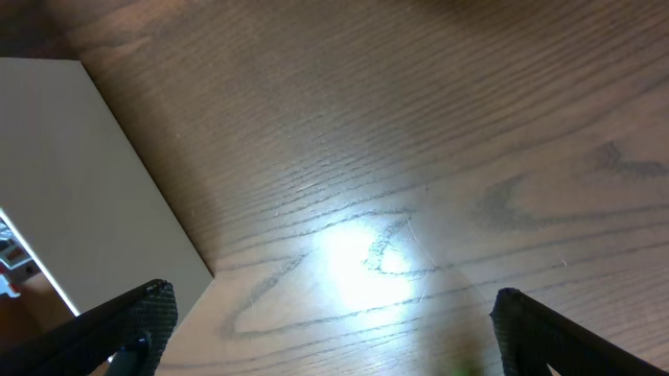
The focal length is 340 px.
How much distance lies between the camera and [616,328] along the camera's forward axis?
25.2 centimetres

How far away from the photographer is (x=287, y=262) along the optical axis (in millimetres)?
264

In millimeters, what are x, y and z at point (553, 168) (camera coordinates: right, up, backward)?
(146, 12, -221)

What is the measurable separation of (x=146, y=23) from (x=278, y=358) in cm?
27.9

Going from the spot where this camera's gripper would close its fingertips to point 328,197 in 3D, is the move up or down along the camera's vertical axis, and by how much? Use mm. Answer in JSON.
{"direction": "up", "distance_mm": 27}

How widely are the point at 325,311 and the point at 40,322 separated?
10.17 inches

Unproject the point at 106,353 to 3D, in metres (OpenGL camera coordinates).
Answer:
(-0.047, -0.035, -0.070)

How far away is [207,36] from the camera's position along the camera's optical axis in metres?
0.218

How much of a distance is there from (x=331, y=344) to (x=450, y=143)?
18.9 centimetres

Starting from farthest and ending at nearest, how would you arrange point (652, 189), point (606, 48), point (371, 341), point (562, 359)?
point (371, 341) → point (652, 189) → point (606, 48) → point (562, 359)

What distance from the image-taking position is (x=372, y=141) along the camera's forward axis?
0.747ft

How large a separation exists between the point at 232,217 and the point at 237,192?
21 millimetres

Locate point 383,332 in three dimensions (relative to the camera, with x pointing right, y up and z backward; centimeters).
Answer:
(4.2, -11.9, -27.5)

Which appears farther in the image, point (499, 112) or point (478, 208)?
point (478, 208)

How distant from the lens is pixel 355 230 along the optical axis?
0.818 feet

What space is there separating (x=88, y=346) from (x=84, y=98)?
0.213m

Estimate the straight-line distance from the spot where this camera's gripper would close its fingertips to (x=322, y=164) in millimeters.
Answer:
150

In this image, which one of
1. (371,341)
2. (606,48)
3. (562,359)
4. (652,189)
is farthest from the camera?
(371,341)

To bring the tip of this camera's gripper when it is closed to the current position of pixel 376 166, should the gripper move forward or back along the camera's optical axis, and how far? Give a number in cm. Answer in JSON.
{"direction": "forward", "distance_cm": 13.8}

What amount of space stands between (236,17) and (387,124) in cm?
11.7

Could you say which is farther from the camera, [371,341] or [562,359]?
[371,341]

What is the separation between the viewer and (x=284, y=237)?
0.258 meters

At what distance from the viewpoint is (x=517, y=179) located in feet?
0.740

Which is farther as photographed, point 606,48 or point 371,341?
point 371,341

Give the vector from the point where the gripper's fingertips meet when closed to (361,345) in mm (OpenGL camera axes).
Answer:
(25, -98, -187)

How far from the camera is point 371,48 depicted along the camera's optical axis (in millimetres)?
210

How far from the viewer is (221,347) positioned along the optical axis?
29.9 centimetres
